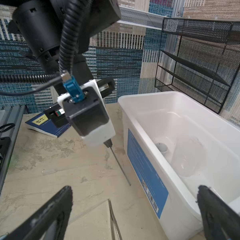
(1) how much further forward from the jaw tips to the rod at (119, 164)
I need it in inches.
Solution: About 9.7 inches along the axis.
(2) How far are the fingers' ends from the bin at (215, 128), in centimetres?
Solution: 37.6 centimetres in a straight line.
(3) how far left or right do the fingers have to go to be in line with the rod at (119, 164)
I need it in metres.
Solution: 0.045 metres to the left, roughly.
